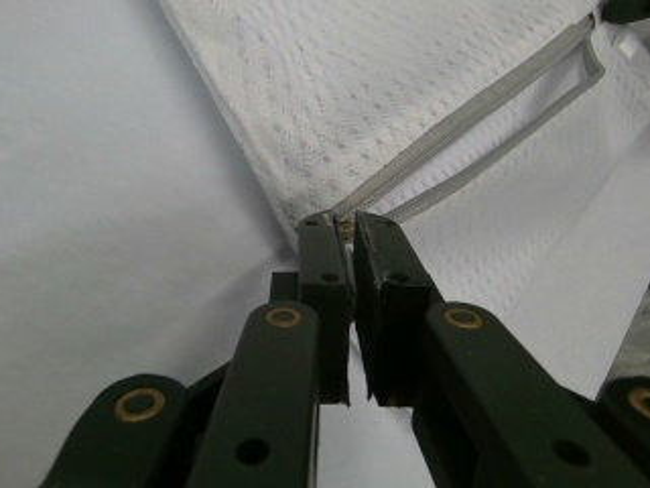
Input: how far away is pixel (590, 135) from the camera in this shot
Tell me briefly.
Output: Roughly 24.7 cm.
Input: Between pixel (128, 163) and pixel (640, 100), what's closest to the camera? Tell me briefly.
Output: Closer: pixel (128, 163)
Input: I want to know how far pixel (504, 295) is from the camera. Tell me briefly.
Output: Its depth is about 19.0 cm.
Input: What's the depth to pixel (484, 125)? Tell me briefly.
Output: Roughly 19.7 cm from the viewpoint.
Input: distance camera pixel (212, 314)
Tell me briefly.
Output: Around 11.2 cm.
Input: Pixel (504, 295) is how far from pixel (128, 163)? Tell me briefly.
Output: Straight line: 15.6 cm.
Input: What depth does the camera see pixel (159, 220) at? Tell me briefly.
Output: Depth: 10.6 cm.
